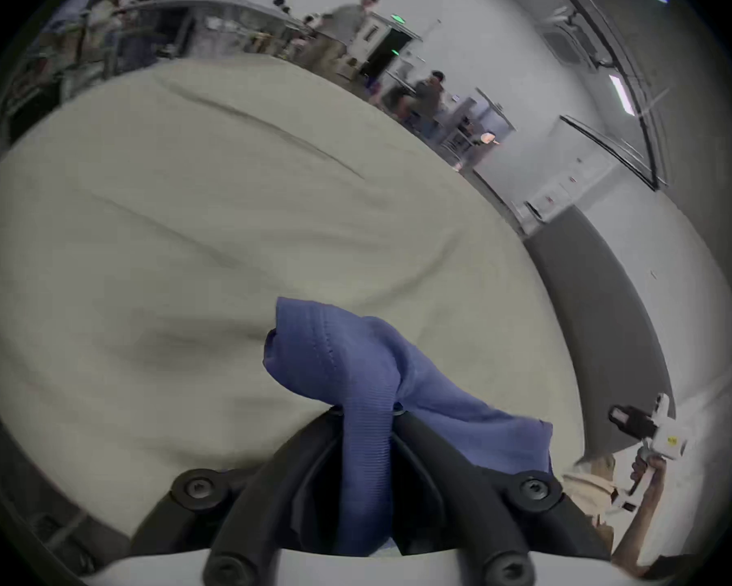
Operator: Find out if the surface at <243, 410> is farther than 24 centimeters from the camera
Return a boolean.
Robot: False
